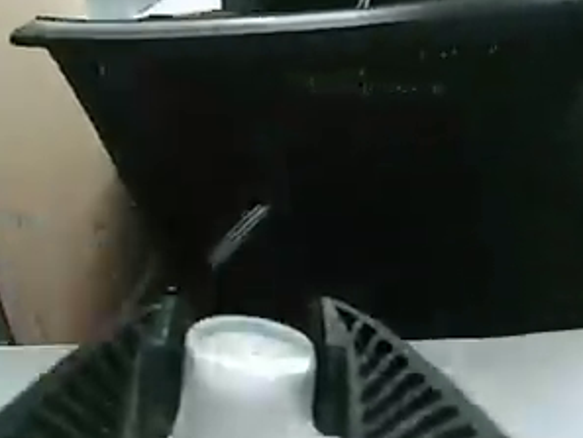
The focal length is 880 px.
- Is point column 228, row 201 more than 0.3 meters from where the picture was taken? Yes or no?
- yes
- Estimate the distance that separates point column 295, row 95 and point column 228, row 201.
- roughly 0.120 meters
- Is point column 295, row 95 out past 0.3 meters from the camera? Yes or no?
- yes
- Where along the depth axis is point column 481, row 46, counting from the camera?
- roughly 0.481 meters
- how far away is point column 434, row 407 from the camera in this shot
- roughly 0.107 meters
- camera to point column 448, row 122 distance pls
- roughly 0.528 meters
